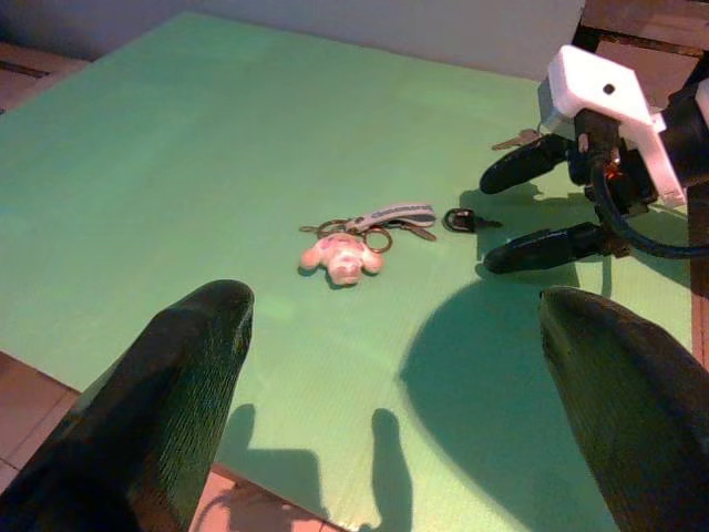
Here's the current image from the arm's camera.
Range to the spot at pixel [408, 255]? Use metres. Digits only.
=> 0.333
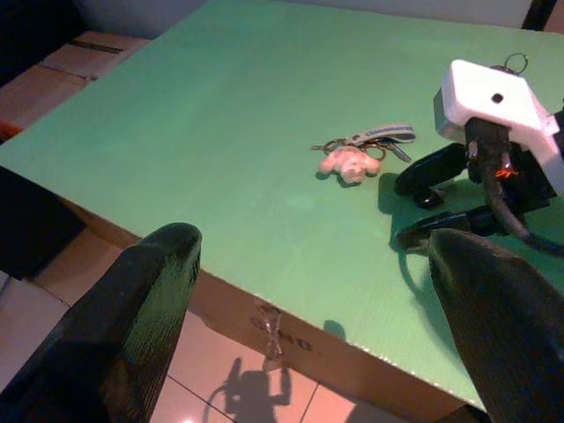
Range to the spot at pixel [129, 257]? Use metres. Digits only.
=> 0.073
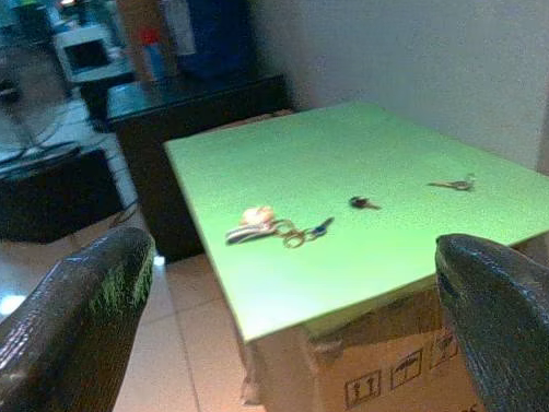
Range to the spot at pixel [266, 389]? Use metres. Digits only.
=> 0.872
